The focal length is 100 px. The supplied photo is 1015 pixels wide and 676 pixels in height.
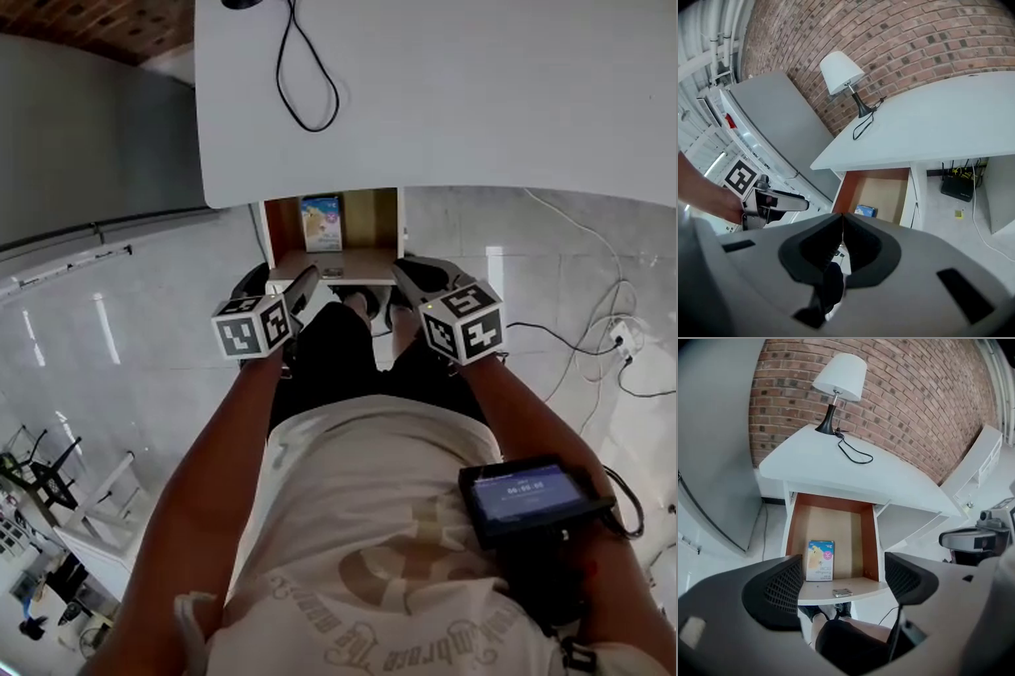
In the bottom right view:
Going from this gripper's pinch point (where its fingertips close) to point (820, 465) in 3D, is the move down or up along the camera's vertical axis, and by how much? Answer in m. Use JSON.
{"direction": "up", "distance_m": 0.138}

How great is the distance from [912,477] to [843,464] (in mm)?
441

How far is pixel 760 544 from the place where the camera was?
607mm

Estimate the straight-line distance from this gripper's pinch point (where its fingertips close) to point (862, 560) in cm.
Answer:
31.6

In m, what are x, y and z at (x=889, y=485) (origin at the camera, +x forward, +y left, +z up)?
(0.250, -0.114, 0.058)

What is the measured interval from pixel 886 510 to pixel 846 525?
0.734m

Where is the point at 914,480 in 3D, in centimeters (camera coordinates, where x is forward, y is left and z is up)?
(43.8, -34.2, 13.7)

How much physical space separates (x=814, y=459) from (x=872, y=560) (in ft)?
1.164

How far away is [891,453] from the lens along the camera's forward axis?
75.3 cm

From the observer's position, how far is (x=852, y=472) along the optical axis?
21.6cm

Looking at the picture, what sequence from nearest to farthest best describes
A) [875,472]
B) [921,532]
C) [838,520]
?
[875,472] → [838,520] → [921,532]

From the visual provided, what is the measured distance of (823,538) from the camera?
1.182ft

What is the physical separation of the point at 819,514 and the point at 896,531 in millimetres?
766

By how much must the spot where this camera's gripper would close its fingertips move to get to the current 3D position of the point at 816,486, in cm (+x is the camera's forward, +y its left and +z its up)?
(12.1, 7.8, 10.2)

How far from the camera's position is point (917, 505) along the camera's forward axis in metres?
0.254

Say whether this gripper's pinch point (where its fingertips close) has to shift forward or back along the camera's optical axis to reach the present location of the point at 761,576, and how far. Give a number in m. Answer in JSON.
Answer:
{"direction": "back", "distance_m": 0.074}

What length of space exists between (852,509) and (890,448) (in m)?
0.666

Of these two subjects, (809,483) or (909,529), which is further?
(909,529)

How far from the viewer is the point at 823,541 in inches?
13.47

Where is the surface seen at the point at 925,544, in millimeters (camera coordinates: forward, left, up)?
(1261, -1221, -566)

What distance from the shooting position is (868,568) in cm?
33.3

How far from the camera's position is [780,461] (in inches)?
6.02

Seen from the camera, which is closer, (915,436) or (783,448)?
(783,448)

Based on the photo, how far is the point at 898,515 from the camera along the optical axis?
2.838ft

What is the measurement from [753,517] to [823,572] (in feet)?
2.569

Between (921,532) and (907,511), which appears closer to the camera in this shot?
(907,511)

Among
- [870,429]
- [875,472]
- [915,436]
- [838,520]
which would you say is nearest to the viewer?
[875,472]
